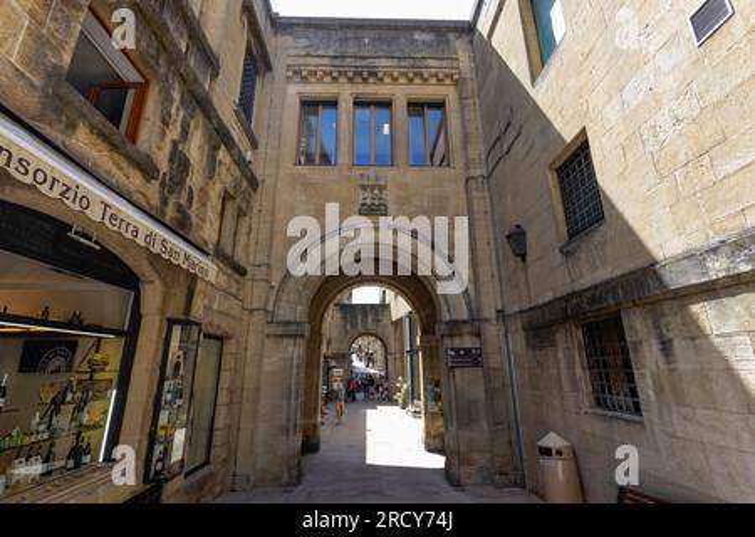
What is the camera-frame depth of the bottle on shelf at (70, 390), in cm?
389.8
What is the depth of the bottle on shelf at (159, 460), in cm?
426.0
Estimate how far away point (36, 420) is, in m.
3.654
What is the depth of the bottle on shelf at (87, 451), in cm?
383.8
